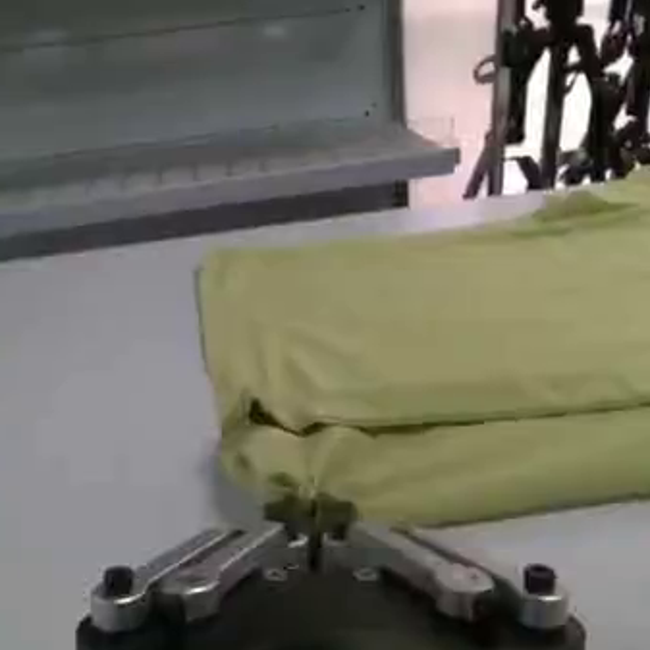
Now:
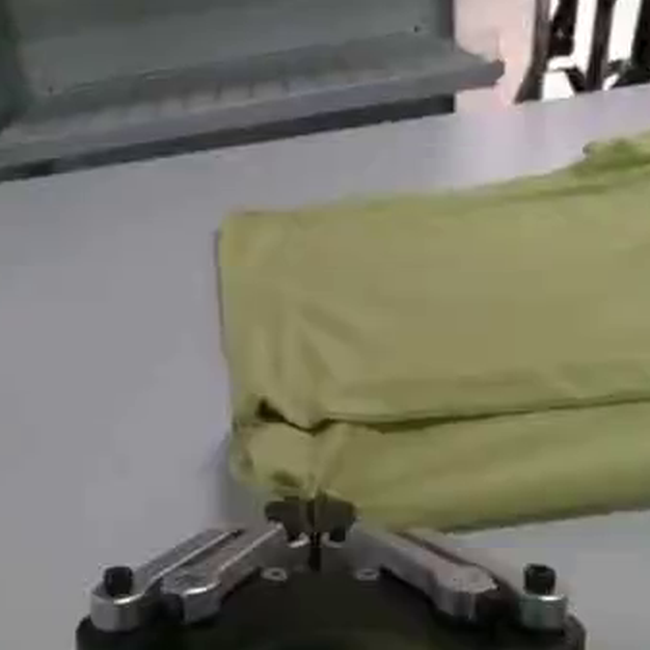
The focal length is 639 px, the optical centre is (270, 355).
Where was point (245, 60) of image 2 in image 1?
[190, 141]
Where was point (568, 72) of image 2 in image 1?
[521, 161]
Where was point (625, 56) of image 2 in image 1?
[578, 148]
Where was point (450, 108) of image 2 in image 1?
[402, 201]
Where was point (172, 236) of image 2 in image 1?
[69, 364]
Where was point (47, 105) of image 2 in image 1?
out of view
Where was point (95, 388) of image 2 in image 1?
out of view
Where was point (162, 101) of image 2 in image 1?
[97, 181]
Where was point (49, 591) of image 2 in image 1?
out of view
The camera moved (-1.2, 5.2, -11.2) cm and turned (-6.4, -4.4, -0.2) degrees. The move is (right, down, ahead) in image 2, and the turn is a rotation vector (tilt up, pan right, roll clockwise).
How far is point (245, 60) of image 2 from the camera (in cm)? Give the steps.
Match in image 1: (190, 141)
Lens distortion: small
Without the rotation = (190, 141) rotated by (6.4, 4.4, 0.2) degrees = (238, 60)
Disparity in x = 238 − 245 = -7 px, too small to triangulate
Depth ≈ 133.7 cm
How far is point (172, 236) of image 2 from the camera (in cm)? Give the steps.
Match in image 1: (69, 364)
Lens distortion: small
Without the rotation = (69, 364) rotated by (6.4, 4.4, 0.2) degrees = (121, 292)
Disparity in y = 292 − 236 = 56 px
Pixels from centre = 292 − 355 = -63 px
Depth = (focal length × move down − pixels from centre × move ahead) ÷ disparity = (639 × 5.2 − (-63) × (-11.2)) ÷ 56 = (3322.8 − 705.6) ÷ 56 = 2617.2 ÷ 56 = 46.7 cm
